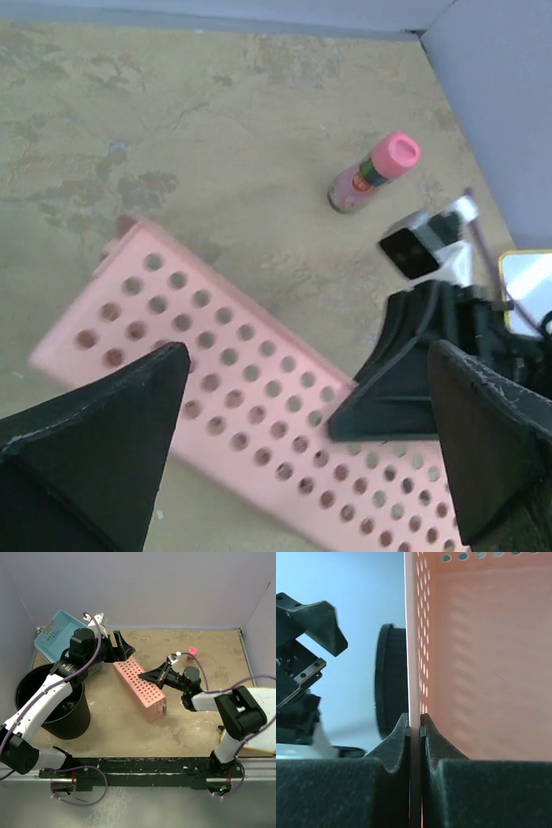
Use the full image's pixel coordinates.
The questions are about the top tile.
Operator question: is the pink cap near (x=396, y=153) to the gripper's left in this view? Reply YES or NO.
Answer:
NO
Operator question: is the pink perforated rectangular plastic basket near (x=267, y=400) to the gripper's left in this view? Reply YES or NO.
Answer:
YES
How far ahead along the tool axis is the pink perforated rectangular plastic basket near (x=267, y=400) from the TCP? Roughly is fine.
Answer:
approx. 3 centimeters
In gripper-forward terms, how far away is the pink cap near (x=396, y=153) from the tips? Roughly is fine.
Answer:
approx. 33 centimeters
